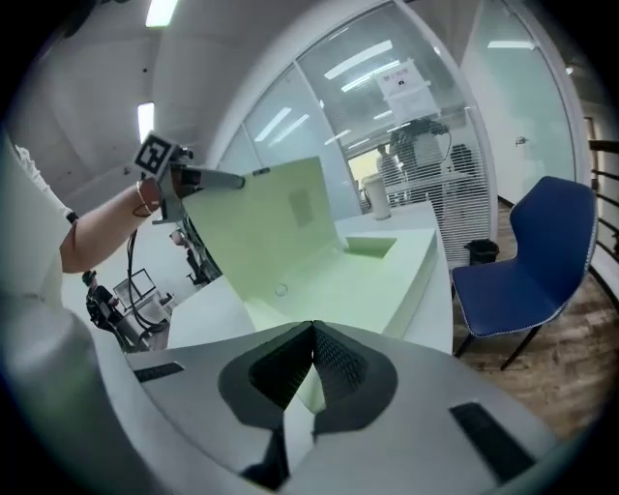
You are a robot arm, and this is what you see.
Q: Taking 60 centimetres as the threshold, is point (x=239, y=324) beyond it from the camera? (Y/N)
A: N
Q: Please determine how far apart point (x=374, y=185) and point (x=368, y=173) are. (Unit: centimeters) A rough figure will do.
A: 73 centimetres
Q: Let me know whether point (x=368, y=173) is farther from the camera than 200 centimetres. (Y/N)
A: N
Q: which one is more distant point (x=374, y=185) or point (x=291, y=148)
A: point (x=291, y=148)
